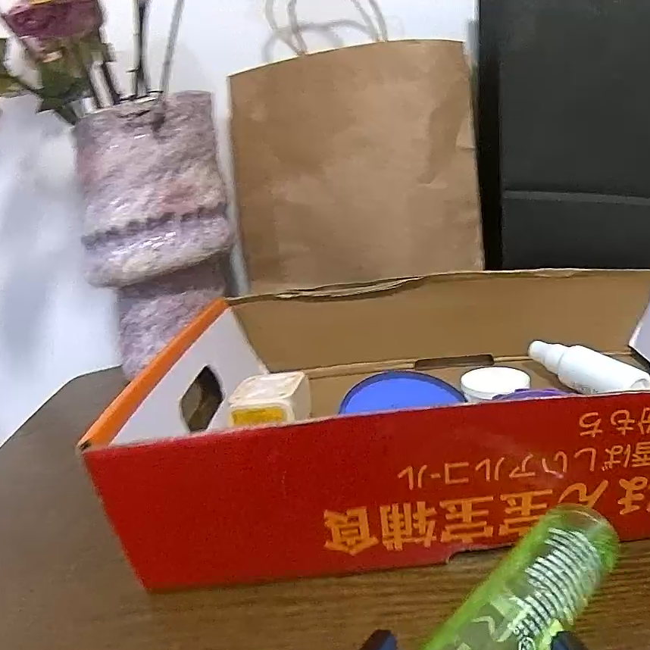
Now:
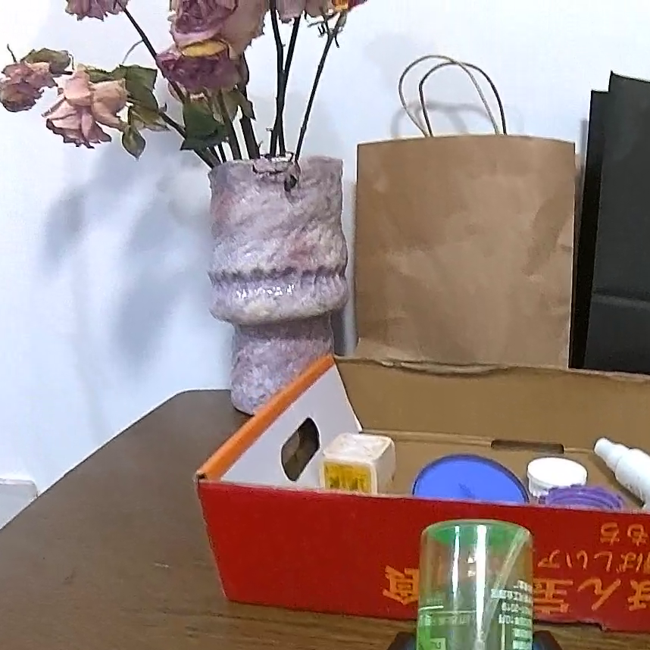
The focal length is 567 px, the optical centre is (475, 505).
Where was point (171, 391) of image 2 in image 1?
[60, 381]
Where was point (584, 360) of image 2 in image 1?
[502, 265]
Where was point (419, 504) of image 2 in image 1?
[351, 423]
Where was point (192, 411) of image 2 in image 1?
[84, 397]
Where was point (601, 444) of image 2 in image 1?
[535, 347]
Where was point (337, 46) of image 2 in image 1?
out of view
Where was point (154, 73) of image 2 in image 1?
[5, 42]
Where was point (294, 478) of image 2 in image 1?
[198, 431]
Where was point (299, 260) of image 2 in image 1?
[176, 204]
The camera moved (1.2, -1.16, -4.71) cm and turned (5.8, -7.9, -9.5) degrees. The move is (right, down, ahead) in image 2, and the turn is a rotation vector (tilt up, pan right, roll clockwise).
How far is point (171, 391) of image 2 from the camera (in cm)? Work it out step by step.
Same point in image 1: (60, 381)
Lens distortion: too large to triangulate
Estimated depth ≈ 61.6 cm
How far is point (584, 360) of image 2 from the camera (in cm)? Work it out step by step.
Same point in image 1: (502, 265)
Lens distortion: too large to triangulate
Estimated depth ≈ 46.3 cm
